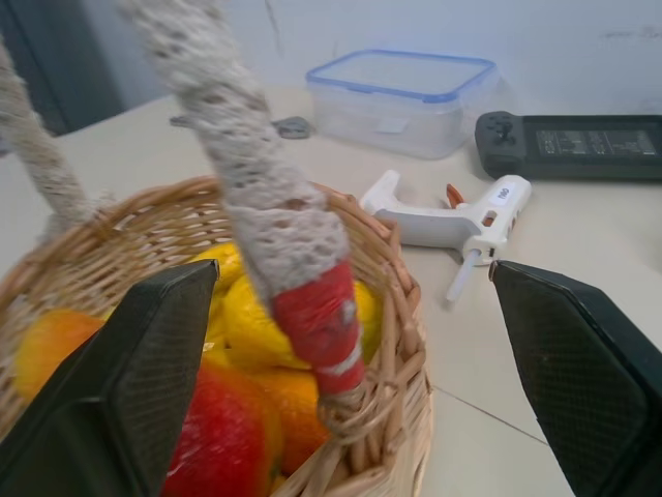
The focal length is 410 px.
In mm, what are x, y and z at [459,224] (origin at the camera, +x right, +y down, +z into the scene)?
(99, -17, 297)

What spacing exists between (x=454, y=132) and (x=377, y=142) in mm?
90

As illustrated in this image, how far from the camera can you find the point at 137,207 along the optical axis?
0.761 ft

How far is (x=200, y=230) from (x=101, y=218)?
5.6cm

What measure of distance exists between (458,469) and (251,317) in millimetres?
120

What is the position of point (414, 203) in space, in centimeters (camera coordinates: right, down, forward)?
(8.4, -4.2, 38.3)

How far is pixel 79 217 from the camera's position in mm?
212

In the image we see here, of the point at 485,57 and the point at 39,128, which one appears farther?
the point at 485,57

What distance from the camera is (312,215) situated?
0.253ft

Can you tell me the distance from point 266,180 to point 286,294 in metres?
0.021

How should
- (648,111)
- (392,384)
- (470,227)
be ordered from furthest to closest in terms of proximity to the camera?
(648,111)
(470,227)
(392,384)

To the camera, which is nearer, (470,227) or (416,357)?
(416,357)

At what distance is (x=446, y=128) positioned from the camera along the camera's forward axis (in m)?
0.418

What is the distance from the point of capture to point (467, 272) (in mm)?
283

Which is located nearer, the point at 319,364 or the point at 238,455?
the point at 319,364

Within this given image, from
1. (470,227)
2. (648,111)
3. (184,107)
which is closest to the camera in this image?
(184,107)

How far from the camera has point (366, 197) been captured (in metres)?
0.329

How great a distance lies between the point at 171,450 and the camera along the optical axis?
0.232 feet

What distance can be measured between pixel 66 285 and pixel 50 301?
1.1 centimetres

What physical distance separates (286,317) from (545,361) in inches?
1.97

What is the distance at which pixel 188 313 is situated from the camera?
0.081 meters

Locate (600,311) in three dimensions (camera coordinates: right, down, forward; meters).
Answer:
(0.046, 0.011, 0.067)

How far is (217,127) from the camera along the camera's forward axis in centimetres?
7.0
